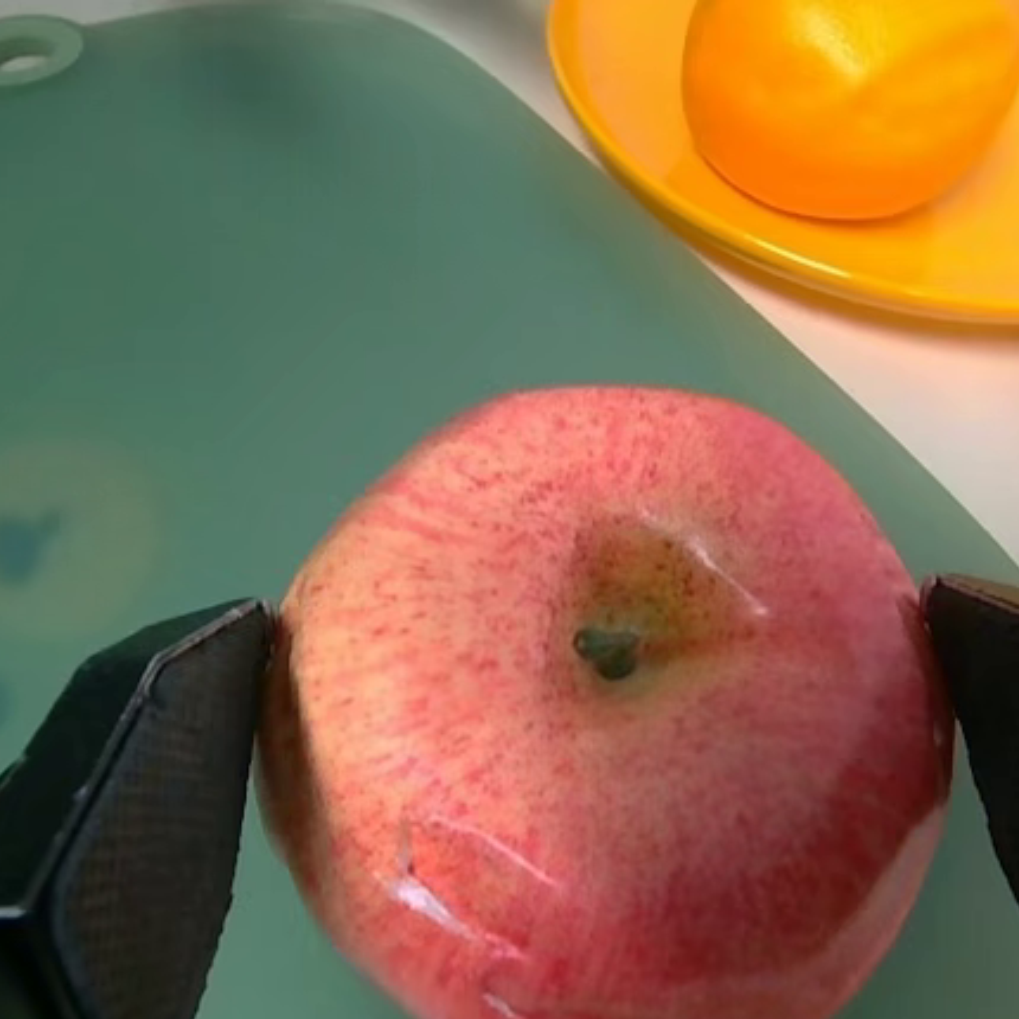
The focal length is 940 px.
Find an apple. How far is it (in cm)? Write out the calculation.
Location: (607, 721)
Edges: (261, 734), (951, 734)
Size in pixels = 951 - 261 = 690 px
Actual size ≈ 6.6 cm
Depth = focal length × actual size / size in pixels = 940 × 6.6 / 690 = 9.0 cm
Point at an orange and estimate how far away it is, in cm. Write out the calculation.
Location: (835, 107)
Edges: (686, 110), (1008, 110)
Size in pixels = 1008 - 686 = 322 px
Actual size ≈ 7.3 cm
Depth = focal length × actual size / size in pixels = 940 × 7.3 / 322 = 21.3 cm
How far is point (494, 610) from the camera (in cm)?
8.7
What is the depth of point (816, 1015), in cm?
7.9
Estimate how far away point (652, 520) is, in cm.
9.4
